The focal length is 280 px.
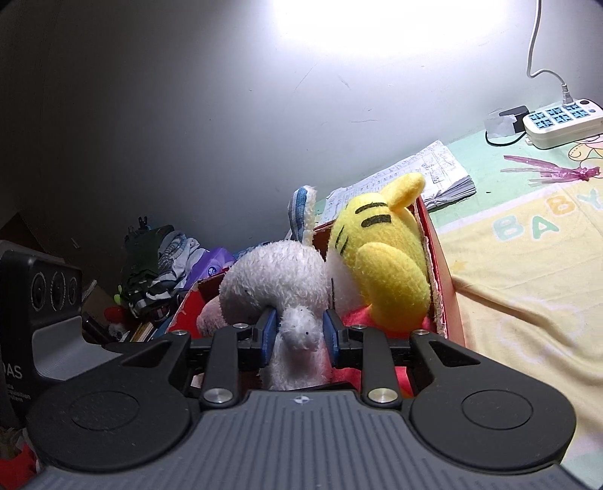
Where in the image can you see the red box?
[445,287]

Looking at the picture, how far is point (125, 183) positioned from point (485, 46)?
1168 mm

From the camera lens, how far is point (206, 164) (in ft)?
2.435

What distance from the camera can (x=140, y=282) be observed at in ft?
2.303

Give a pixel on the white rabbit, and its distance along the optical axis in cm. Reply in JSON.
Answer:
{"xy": [277, 281], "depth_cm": 14.0}

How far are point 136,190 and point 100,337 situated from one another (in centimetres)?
56.4

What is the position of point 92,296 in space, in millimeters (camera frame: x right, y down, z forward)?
(-961, 239, 992)

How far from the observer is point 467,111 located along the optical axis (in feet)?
1.550

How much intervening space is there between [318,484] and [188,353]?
63 millimetres

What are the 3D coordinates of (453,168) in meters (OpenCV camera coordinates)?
(0.254, -0.129, 0.420)

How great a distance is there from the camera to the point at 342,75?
20.10 inches

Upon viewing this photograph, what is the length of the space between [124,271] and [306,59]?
0.778 metres

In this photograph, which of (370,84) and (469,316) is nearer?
(469,316)

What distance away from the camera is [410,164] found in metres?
0.537

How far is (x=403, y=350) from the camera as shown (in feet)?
0.281

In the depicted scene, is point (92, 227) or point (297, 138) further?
point (92, 227)

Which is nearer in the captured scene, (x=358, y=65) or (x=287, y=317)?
(x=287, y=317)

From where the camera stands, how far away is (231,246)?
0.923m

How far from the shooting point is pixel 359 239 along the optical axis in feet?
0.505
